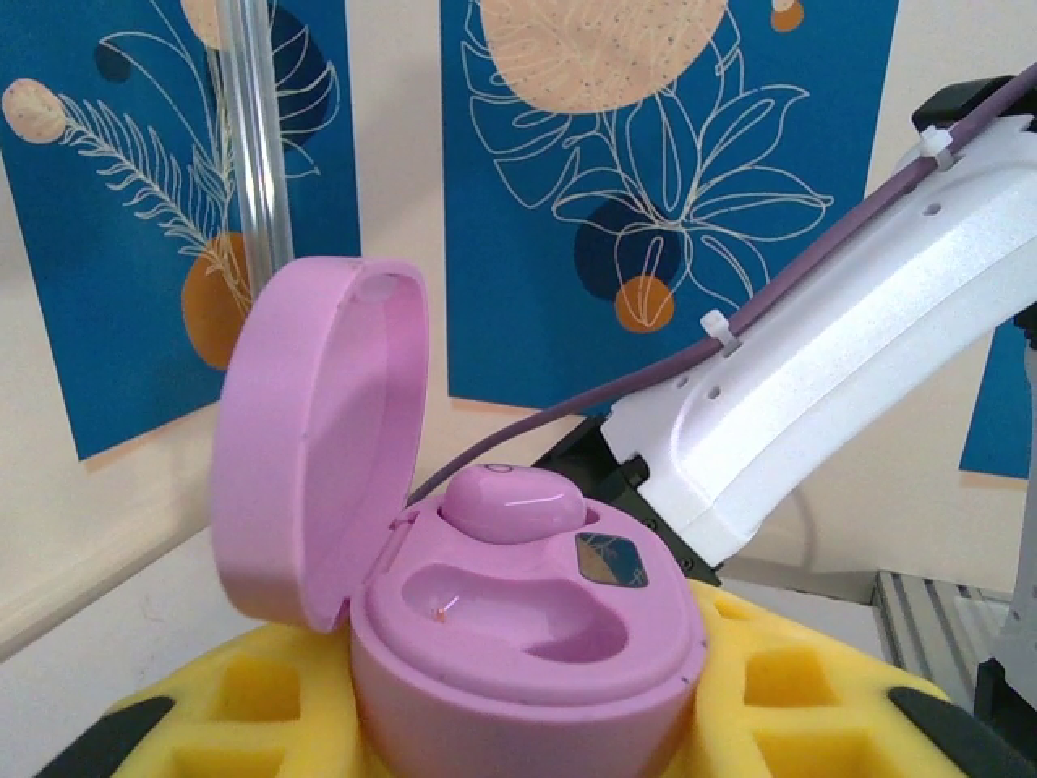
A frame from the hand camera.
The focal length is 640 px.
(1) Measure longest side of the seated earbud. Report lengths in cm. Roughly is fine. Answer in JSON.
Solution: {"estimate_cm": 2}
(2) Estimate the camera's range to the pink charging case. Report lengths in cm. Roughly is fine. Answer in JSON.
Solution: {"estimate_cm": 7}
(3) Which is closer to the camera if you compare the seated earbud and the lid at (300, 462)? Answer in JSON.
Solution: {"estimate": "lid"}
